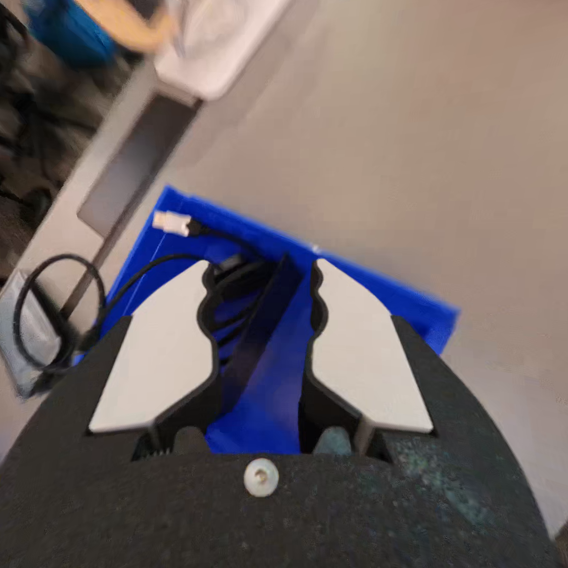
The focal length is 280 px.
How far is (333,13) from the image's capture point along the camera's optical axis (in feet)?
1.266

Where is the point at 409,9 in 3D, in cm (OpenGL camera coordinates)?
(15.3, 33.9, -35.6)

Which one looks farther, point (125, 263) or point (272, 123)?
point (272, 123)

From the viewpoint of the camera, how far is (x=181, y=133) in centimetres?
42.4

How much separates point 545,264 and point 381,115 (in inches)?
9.04

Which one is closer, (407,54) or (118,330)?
(118,330)

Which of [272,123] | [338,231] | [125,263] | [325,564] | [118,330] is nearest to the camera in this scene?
[325,564]

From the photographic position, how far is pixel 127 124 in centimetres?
46.1

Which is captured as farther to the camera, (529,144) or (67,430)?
(529,144)

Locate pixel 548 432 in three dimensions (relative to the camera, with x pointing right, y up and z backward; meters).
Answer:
(0.221, -0.125, -0.251)

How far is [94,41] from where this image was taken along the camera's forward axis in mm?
1447

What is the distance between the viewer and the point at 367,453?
67 millimetres

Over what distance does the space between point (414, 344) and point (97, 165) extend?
57.1 cm

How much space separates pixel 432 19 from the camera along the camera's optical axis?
344mm

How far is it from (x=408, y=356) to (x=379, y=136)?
1.083 ft

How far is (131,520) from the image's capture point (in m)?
0.042

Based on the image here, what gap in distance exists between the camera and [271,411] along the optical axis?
0.313 meters

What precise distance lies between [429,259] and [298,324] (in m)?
0.152

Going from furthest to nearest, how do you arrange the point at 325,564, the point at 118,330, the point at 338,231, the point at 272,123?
1. the point at 272,123
2. the point at 338,231
3. the point at 118,330
4. the point at 325,564

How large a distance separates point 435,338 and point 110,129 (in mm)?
582

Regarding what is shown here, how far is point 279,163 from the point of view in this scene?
1.202ft

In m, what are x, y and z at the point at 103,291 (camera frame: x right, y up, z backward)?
(-0.210, -0.009, -0.310)

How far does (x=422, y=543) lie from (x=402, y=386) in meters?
0.032
